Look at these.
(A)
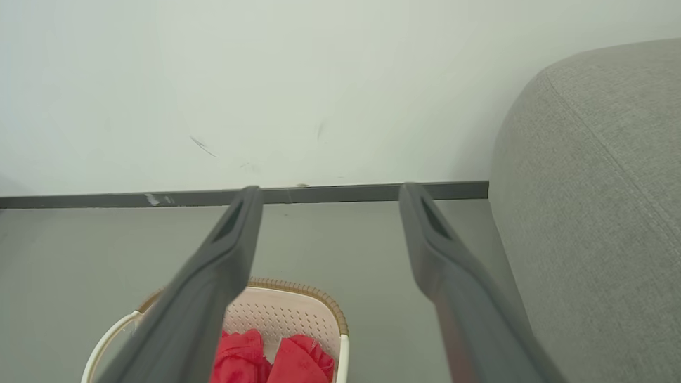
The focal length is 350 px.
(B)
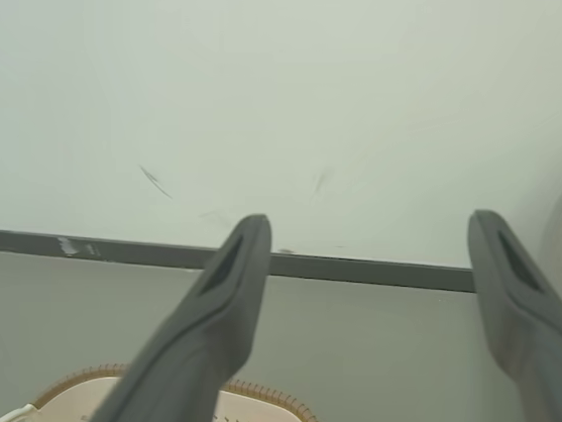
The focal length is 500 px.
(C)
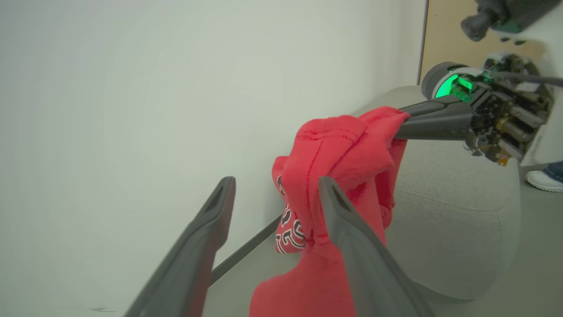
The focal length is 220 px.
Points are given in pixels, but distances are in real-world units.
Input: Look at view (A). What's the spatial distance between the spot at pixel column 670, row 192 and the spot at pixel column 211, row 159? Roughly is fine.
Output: 691 mm
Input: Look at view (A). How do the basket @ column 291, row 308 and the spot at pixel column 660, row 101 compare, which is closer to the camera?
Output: The spot at pixel column 660, row 101
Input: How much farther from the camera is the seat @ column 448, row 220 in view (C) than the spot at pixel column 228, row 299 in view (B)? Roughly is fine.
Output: 316 mm
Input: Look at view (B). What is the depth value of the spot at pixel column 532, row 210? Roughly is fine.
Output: 608 mm
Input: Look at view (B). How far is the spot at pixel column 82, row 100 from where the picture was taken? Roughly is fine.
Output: 714 mm
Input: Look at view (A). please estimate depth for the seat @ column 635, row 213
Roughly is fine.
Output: 259 mm
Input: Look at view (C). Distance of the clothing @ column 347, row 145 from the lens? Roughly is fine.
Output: 139 mm
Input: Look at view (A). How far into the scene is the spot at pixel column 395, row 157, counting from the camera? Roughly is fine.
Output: 664 mm
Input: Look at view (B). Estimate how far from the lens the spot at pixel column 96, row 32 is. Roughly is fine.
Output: 643 mm
